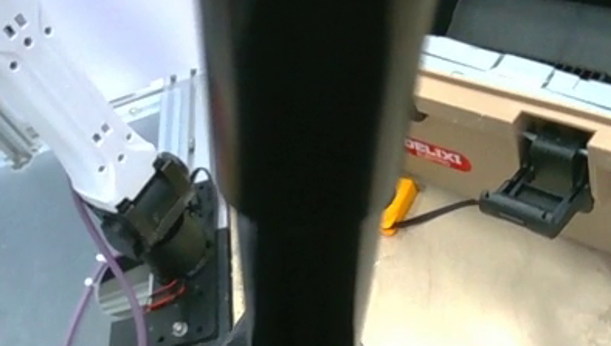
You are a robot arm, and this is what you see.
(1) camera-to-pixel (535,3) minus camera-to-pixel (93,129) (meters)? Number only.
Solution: 0.122
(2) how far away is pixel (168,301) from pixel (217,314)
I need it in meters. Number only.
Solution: 0.058
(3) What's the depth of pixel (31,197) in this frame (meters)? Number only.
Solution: 0.852
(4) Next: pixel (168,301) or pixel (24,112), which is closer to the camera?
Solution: pixel (24,112)
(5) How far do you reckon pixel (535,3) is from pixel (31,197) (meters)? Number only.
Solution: 0.630
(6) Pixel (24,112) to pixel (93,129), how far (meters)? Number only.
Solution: 0.052
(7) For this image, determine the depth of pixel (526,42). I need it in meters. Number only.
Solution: 0.639
